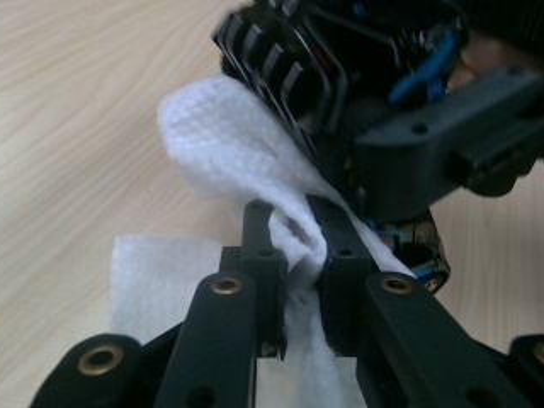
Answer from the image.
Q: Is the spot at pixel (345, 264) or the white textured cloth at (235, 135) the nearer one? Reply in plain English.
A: Should be the spot at pixel (345, 264).
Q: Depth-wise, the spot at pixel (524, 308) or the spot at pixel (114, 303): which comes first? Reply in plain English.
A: Going with the spot at pixel (114, 303).
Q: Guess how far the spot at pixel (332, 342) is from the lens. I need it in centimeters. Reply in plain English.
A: Estimated at 8.0 cm.
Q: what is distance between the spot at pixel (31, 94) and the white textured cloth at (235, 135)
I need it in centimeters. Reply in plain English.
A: approx 20.2 cm
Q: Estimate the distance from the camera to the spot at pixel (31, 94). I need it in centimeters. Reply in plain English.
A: About 23.7 cm from the camera.
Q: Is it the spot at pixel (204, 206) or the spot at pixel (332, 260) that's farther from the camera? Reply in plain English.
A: The spot at pixel (204, 206) is deeper.
